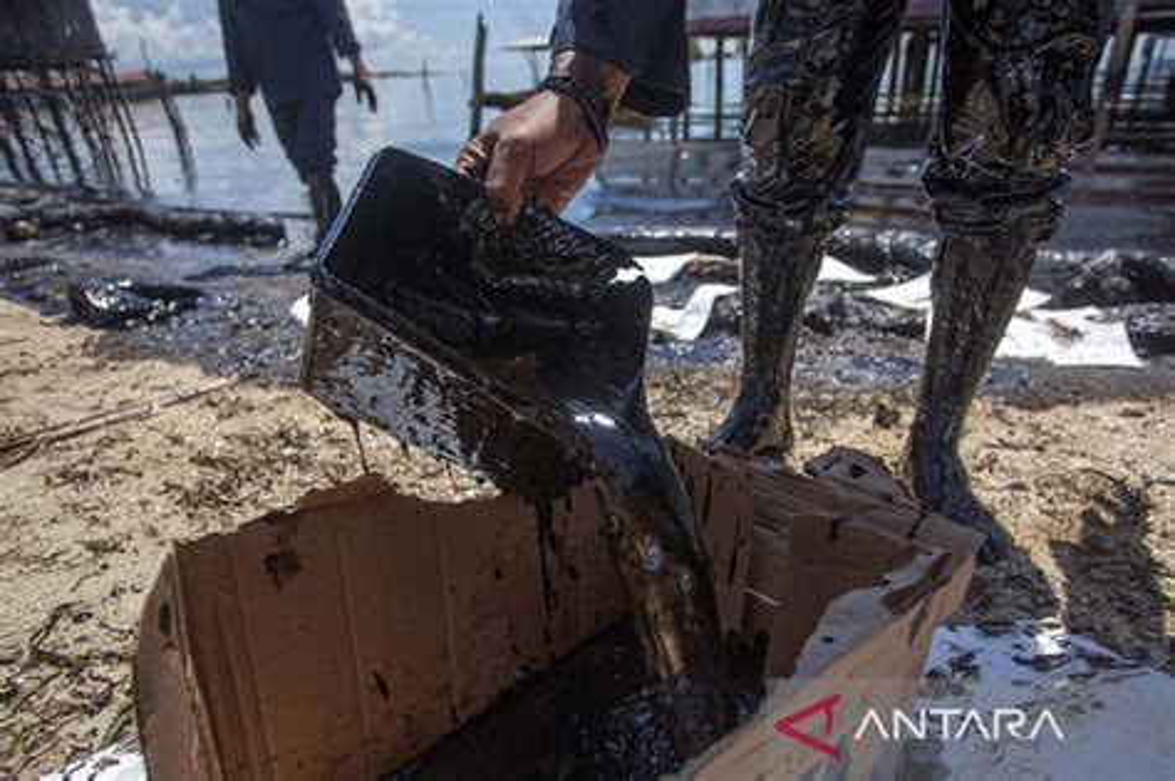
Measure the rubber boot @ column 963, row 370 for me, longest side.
Somewhere around 0.34 meters.
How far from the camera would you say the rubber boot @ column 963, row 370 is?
The rubber boot @ column 963, row 370 sits about 1.22 meters away.
